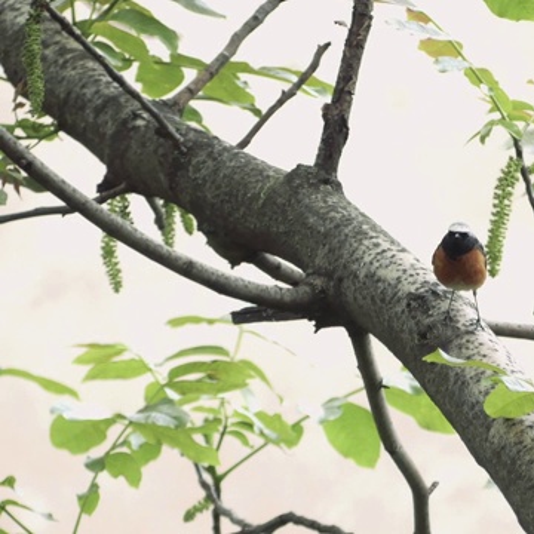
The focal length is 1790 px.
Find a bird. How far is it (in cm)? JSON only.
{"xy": [460, 263], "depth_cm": 164.9}
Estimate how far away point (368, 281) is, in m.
1.654
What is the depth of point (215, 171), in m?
1.815
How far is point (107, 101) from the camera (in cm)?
190.6
